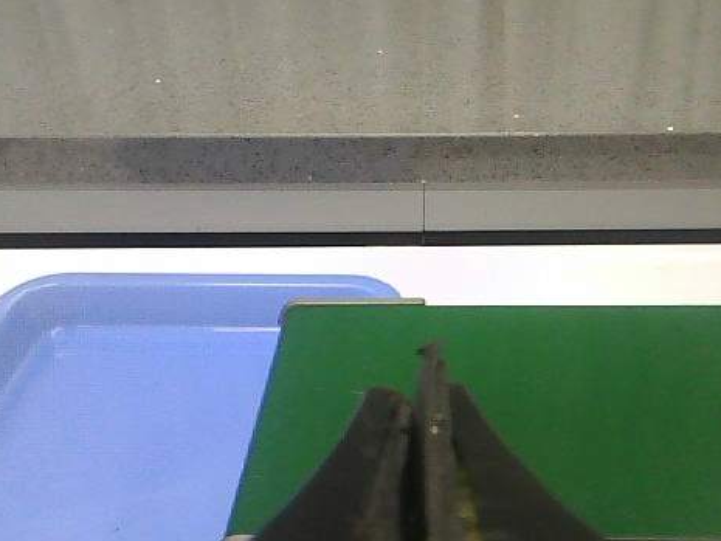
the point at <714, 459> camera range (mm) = 313
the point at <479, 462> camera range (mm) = 90
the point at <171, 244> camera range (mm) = 613
